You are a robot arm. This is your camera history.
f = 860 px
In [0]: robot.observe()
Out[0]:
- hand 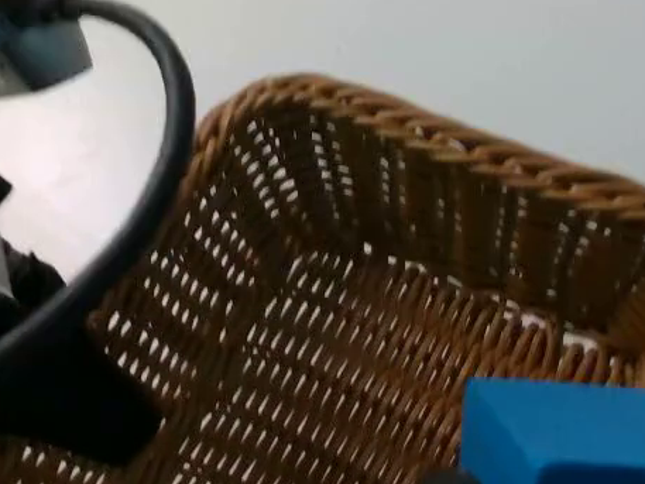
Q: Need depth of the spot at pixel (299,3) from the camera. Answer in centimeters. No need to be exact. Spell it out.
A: Fifty-two centimetres
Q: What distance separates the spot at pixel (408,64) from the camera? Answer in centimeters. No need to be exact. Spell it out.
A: Forty-nine centimetres
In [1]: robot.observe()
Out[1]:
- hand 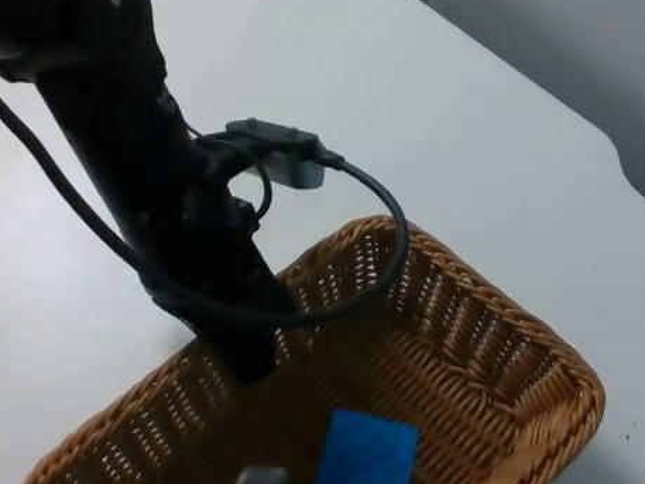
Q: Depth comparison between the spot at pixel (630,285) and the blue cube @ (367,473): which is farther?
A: The spot at pixel (630,285)
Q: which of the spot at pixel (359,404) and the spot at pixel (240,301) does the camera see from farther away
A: The spot at pixel (359,404)
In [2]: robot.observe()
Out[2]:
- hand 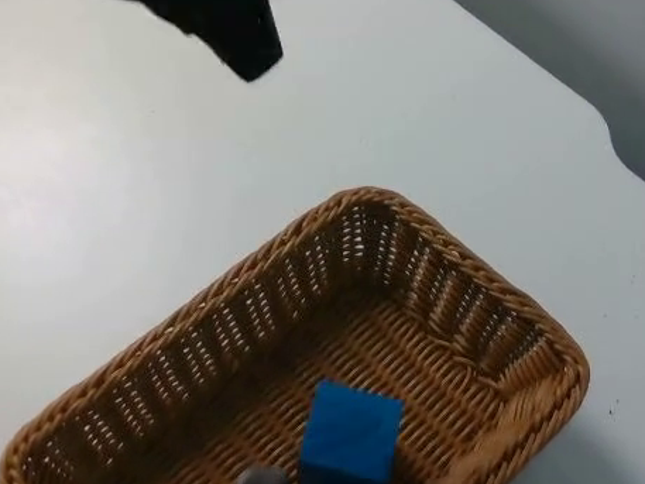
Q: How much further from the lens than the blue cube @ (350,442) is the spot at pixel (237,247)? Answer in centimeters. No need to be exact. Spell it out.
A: Fifteen centimetres
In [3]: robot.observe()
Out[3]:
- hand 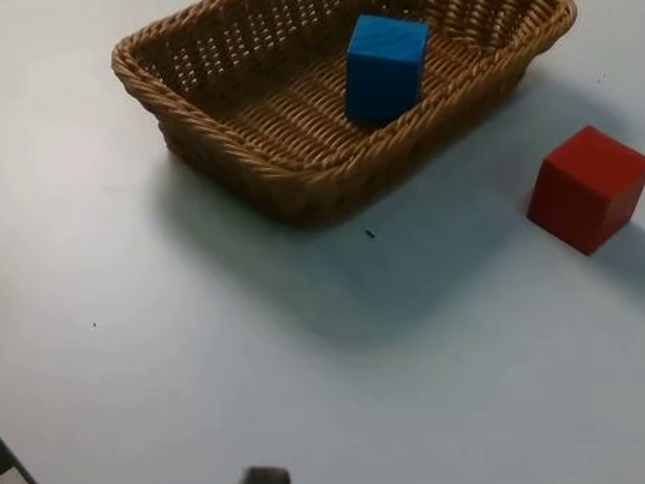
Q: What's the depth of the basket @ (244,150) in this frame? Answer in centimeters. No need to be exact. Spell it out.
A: Fifty centimetres
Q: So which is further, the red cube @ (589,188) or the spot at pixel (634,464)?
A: The red cube @ (589,188)
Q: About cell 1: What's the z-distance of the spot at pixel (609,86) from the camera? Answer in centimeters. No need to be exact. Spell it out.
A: Seventy-three centimetres
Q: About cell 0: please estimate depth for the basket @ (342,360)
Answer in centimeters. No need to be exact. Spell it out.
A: Thirty-seven centimetres
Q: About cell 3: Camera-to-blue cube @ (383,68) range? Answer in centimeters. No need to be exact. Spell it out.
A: Fifty-eight centimetres
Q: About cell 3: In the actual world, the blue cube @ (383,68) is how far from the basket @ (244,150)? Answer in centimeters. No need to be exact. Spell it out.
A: Thirteen centimetres
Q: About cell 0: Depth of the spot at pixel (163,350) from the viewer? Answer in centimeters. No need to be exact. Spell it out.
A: Thirty-five centimetres
